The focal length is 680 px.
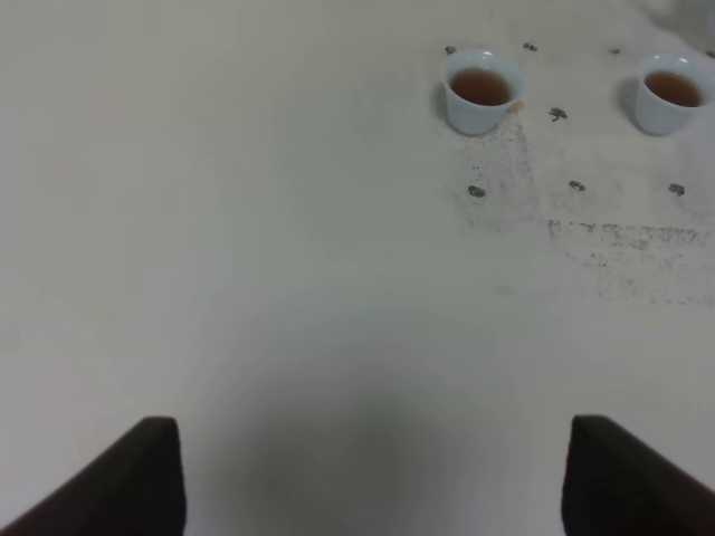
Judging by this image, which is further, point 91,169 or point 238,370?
point 91,169

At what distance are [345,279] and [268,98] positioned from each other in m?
0.164

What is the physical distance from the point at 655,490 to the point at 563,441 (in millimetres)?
18

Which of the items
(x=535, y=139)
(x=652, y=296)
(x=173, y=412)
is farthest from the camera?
(x=535, y=139)

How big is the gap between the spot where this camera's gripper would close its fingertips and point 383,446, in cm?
22.7

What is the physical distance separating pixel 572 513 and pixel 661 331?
33.3 cm

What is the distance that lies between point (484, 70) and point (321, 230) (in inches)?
6.72

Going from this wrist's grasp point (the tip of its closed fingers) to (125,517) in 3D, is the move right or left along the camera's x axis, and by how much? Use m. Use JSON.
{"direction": "left", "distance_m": 0.033}

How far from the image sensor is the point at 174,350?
36.5cm

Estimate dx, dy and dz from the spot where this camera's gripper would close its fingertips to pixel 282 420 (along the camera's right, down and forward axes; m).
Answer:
(-0.045, 0.046, 0.223)

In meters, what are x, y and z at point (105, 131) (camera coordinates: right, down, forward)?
(-0.172, -0.094, 0.456)

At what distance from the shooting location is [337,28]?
53.6cm

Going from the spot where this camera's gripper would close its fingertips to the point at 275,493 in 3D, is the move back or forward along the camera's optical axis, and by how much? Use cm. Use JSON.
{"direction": "forward", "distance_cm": 20.2}

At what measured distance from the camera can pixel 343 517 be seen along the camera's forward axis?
1.055ft

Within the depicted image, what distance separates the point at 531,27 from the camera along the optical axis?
0.556m

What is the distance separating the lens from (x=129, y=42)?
0.508 meters

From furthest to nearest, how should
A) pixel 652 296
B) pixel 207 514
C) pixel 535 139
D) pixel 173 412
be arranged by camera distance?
pixel 535 139 → pixel 652 296 → pixel 173 412 → pixel 207 514

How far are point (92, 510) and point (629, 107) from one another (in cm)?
50.7

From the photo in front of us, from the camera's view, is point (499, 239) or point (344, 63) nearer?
point (499, 239)

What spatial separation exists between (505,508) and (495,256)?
0.155 metres

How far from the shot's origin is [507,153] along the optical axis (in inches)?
18.63

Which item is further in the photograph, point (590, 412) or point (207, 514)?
point (590, 412)

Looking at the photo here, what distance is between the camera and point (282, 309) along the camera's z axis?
385 mm

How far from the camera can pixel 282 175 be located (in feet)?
1.461

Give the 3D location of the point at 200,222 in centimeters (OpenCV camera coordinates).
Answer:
(-10.0, -3.0, 41.7)

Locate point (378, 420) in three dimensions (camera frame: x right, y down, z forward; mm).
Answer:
(8, 77, 351)

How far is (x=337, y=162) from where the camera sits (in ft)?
1.496
